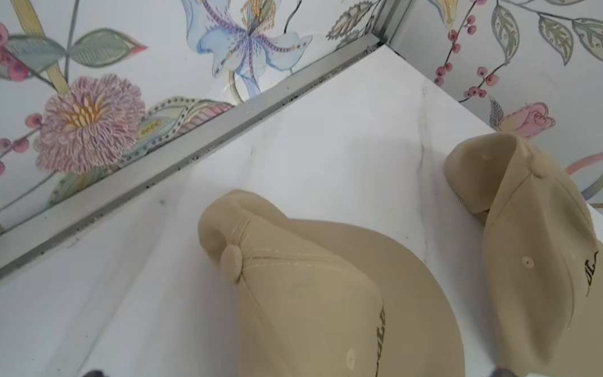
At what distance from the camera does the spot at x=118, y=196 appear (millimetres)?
314 mm

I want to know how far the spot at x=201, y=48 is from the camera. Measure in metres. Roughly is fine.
0.34 m

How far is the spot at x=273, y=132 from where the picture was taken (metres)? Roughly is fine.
0.39 m

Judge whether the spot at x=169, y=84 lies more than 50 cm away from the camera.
no

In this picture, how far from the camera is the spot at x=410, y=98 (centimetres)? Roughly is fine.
50 cm

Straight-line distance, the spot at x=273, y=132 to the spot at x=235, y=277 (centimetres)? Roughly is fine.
24 cm

